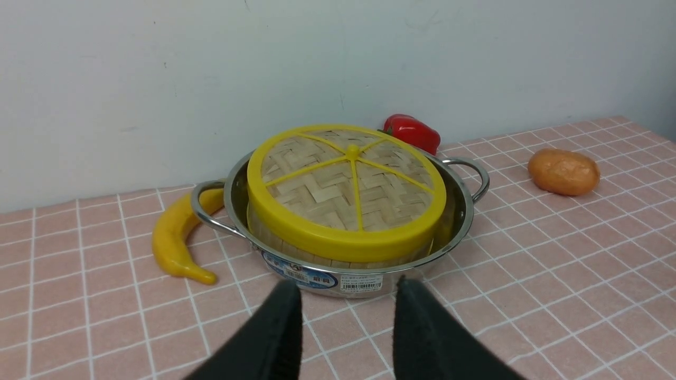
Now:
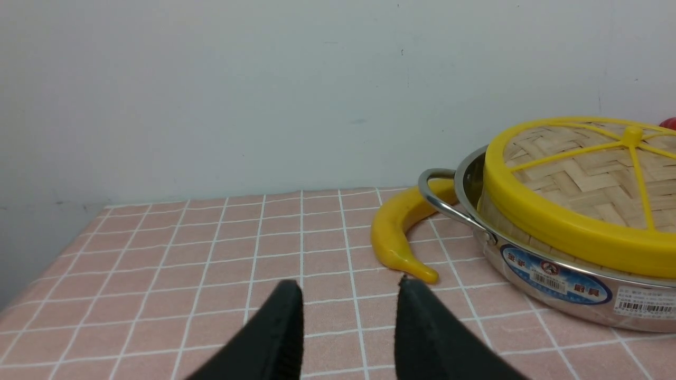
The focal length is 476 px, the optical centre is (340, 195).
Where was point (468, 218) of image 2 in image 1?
[233, 230]
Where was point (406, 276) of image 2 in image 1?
[190, 282]
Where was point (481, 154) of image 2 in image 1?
[246, 164]
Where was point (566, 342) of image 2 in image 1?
[313, 316]
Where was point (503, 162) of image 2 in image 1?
[260, 177]
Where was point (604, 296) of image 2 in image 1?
[333, 282]
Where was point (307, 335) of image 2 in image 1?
[96, 357]
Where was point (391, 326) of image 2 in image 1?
[176, 331]
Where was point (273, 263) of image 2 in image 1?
[53, 287]
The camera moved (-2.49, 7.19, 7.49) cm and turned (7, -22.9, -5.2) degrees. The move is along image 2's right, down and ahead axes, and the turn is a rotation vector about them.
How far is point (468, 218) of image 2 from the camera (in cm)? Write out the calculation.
Match in image 1: (233, 230)
Lens distortion: small
Corrected for the turn = (233, 230) rotated by (-7, 22.9, 5.2) degrees = (420, 288)
Shift in y = 288 - 218 = 70 px
Pixels from centre = 288 - 195 = 93 px
Depth = (focal length · move down - pixels from centre · move ahead) / shift = (476 · 7.19 - 93 · 7.49) / 70 = (3422.44 - 696.57) / 70 = 2725.87 / 70 = 38.9 cm
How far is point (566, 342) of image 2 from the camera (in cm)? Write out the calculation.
Match in image 1: (313, 316)
Lens distortion: small
Corrected for the turn = (313, 316) rotated by (-7, 22.9, 5.2) degrees = (498, 396)
Shift in x = 498 - 566 = -68 px
Pixels from centre = 498 - 340 = 158 px
Depth = (focal length · move right - pixels from centre · move ahead) / shift = (476 · (-2.49) - 158 · 7.49) / (-68) = (-1185.24 - 1183.42) / (-68) = -2368.66 / (-68) = 34.8 cm
